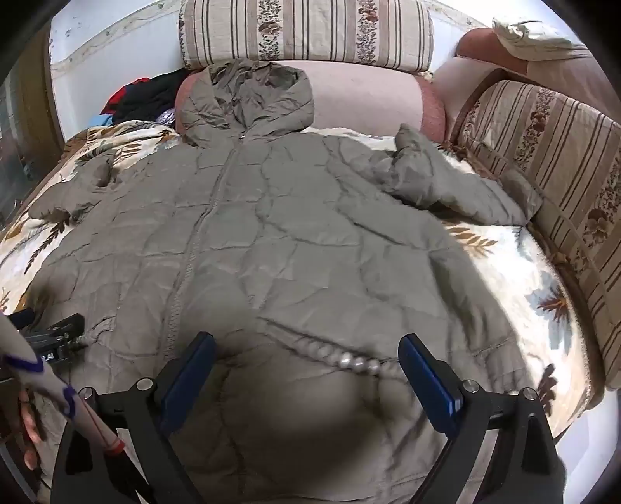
camera range gap the spot at pixel 338,125 over the spot at pixel 436,382: 48 centimeters
the spot at pixel 453,118 vs the spot at pixel 333,358 farther: the spot at pixel 453,118
camera range to the spot at pixel 172,282: 17 centimeters
